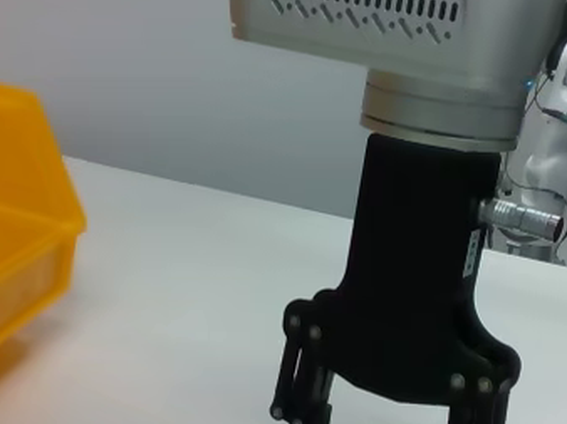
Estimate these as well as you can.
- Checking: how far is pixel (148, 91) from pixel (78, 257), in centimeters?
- 30.2 cm.
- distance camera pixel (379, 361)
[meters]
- 0.350 m.
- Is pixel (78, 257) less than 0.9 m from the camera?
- Yep.
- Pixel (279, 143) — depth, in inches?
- 37.1 in.
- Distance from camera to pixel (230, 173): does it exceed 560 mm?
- Yep.
